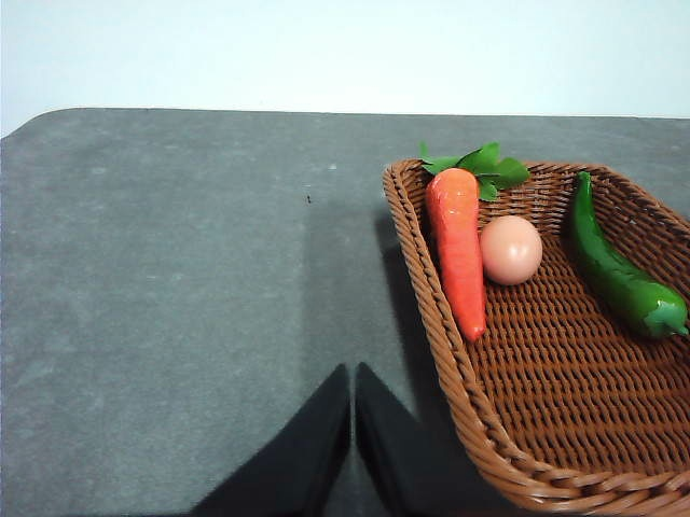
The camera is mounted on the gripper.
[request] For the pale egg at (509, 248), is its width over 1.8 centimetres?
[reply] Yes
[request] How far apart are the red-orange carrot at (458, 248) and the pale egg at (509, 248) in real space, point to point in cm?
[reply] 3 centimetres
